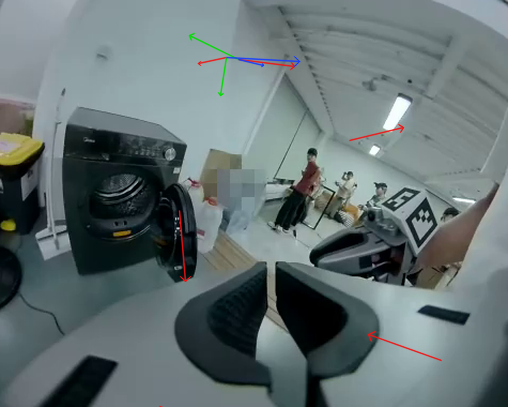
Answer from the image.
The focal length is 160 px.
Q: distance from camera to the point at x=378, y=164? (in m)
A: 3.97 m
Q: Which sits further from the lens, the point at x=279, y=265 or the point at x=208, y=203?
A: The point at x=208, y=203
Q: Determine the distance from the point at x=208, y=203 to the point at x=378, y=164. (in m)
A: 5.07 m
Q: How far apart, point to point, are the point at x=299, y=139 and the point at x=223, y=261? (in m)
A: 3.47 m
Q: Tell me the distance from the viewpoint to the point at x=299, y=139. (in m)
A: 3.77 m
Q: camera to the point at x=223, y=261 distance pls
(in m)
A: 1.52 m
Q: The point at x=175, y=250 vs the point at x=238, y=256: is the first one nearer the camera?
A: Yes
